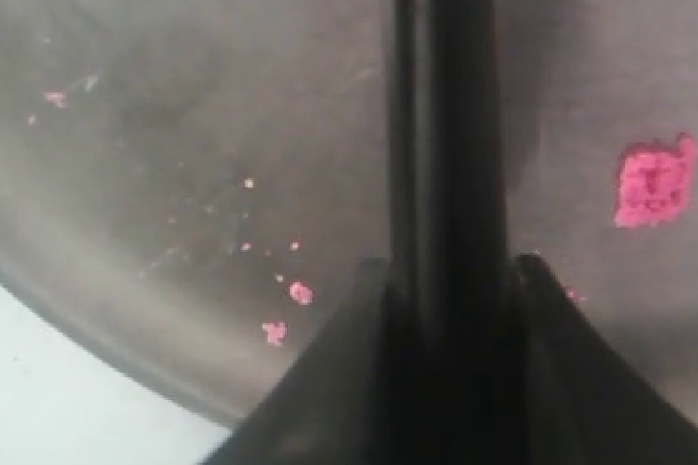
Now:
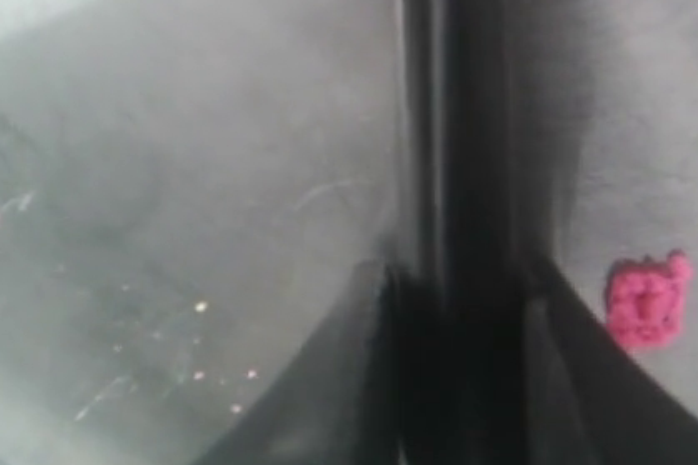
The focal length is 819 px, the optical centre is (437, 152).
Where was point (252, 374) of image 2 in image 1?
[295, 246]
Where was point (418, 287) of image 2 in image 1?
moved
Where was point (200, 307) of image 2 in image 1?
[249, 183]
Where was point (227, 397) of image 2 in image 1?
[271, 267]
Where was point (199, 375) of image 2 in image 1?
[246, 247]
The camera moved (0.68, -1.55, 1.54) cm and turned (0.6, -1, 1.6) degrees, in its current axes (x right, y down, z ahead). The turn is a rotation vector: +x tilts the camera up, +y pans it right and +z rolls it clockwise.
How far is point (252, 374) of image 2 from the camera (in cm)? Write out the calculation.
In image 1: (295, 246)
Lens distortion: small
Without the rotation = (295, 246) rotated by (-0.6, 1, -1.6) degrees = (312, 258)
Shift in y = 258 - 374 = -116 px
Pixels from centre = 258 - 152 = 106 px
Depth = (focal length * move down - pixels from centre * move ahead) / shift = (819 * (-1.55) - 106 * 1.54) / (-116) = (-1269.45 - 163.24) / (-116) = -1432.69 / (-116) = 12.4 cm
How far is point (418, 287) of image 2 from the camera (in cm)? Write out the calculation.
In image 1: it moved, so can't triangulate
Depth by eye: about 11.2 cm
